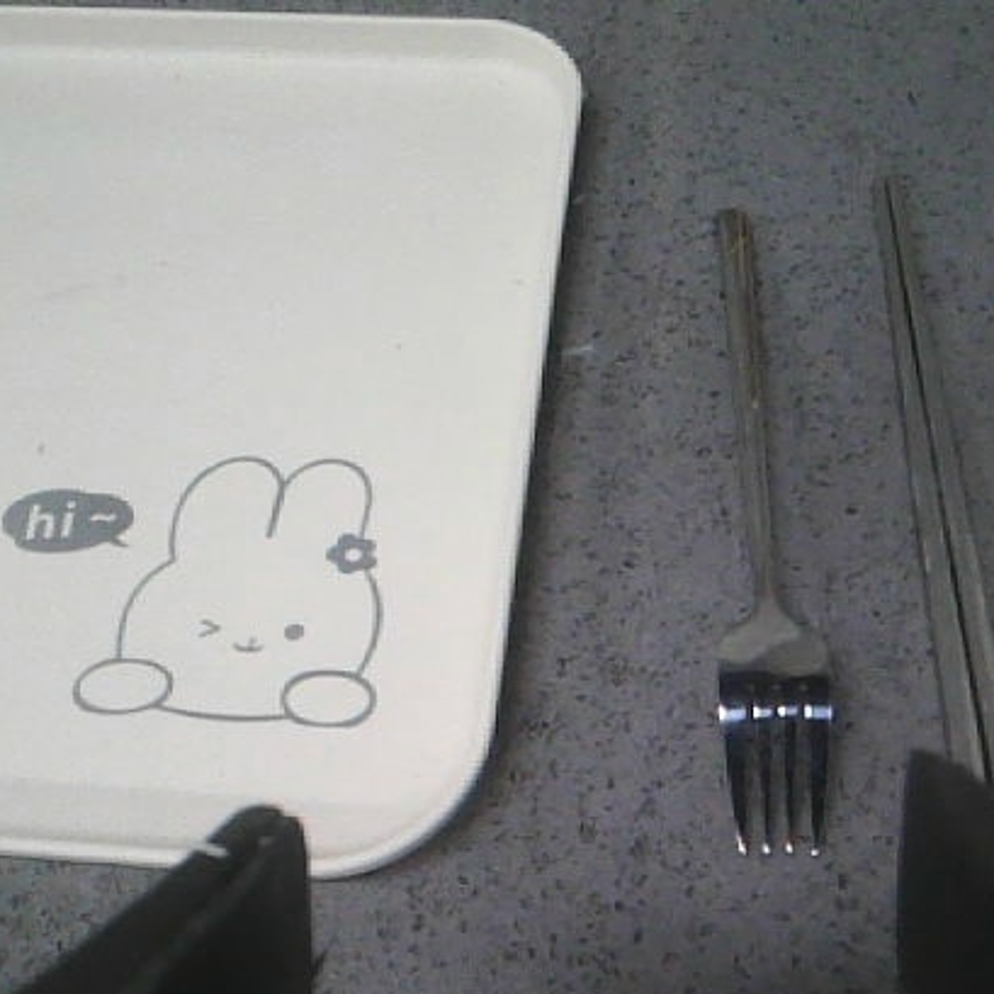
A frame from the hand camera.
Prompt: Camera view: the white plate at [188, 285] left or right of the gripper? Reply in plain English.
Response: The white plate at [188, 285] lies to the gripper's left.

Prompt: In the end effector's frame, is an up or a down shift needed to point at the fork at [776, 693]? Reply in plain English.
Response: To aim directly at the fork at [776, 693], the end effector must shift, in its own frame, down.

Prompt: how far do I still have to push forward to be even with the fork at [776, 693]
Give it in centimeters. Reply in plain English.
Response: Along the gripper's pointing direction, the fork at [776, 693] lies ahead of the fingertips by 13.4 cm.

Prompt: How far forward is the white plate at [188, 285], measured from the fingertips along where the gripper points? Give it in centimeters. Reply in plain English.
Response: The gripper's remaining advance to be level with the white plate at [188, 285] is 24.0 cm.

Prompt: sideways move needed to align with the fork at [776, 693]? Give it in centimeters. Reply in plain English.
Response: The left-right offset of the fork at [776, 693] with respect to the end effector is 3.7 cm right.

